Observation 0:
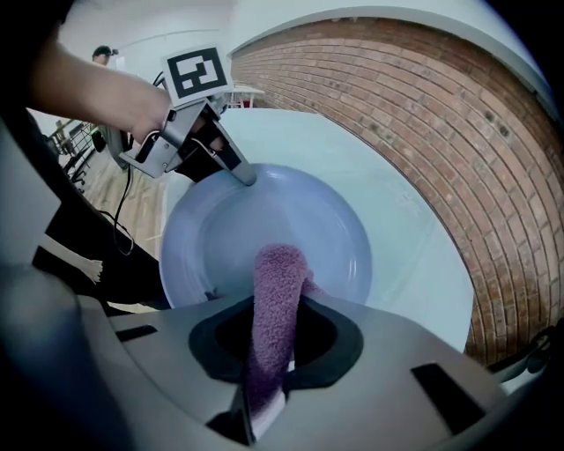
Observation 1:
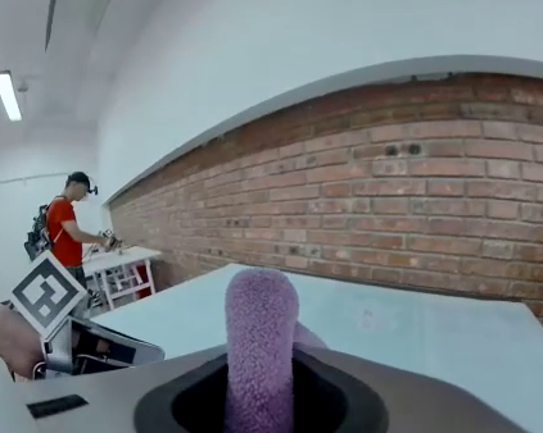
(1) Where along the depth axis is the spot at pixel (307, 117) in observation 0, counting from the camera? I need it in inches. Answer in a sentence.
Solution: From where the picture was taken, the spot at pixel (307, 117) in observation 0 is about 22.1 inches away.
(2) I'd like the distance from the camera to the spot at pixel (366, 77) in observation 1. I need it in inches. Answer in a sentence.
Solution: From where the picture was taken, the spot at pixel (366, 77) in observation 1 is about 19.7 inches away.
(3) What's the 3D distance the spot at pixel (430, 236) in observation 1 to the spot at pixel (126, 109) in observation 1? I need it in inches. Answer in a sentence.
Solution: The distance from the spot at pixel (430, 236) in observation 1 to the spot at pixel (126, 109) in observation 1 is 99.6 inches.
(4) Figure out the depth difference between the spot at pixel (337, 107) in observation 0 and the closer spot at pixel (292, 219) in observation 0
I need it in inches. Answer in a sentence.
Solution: Relative to the camera, the spot at pixel (337, 107) in observation 0 is deeper than the spot at pixel (292, 219) in observation 0 by 15.7 inches.
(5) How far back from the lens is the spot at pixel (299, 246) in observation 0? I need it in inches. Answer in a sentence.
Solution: The spot at pixel (299, 246) in observation 0 has a depth from the camera of 6.8 inches.
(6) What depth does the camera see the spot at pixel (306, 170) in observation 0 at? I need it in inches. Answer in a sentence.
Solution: The z-distance from the camera to the spot at pixel (306, 170) in observation 0 is 11.0 inches.
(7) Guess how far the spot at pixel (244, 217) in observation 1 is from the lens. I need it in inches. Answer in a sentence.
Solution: The spot at pixel (244, 217) in observation 1 appears at a camera distance of 37.6 inches.
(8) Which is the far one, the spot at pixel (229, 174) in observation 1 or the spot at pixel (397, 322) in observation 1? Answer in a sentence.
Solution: Out of the spot at pixel (229, 174) in observation 1 and the spot at pixel (397, 322) in observation 1, the one further from the camera is the spot at pixel (229, 174) in observation 1.
